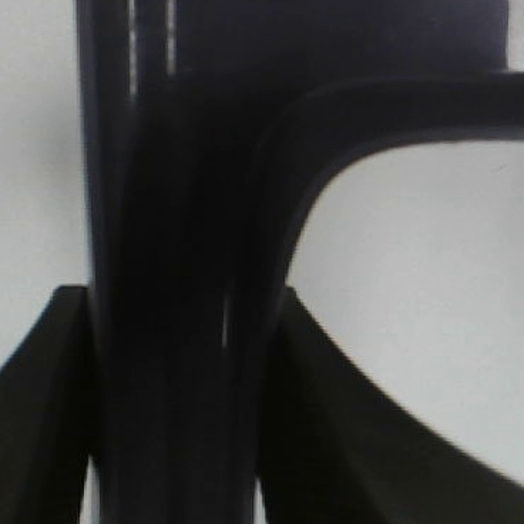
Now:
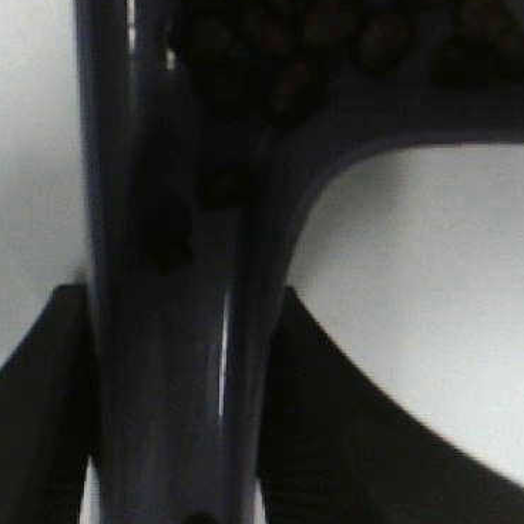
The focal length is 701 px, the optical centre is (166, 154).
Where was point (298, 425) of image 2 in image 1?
on the gripper
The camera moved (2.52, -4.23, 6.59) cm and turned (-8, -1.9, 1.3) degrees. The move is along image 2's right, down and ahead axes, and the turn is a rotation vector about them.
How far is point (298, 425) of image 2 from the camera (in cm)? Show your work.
Match in image 1: it moves with the camera, so can't triangulate
Depth by eye ≈ 8.5 cm
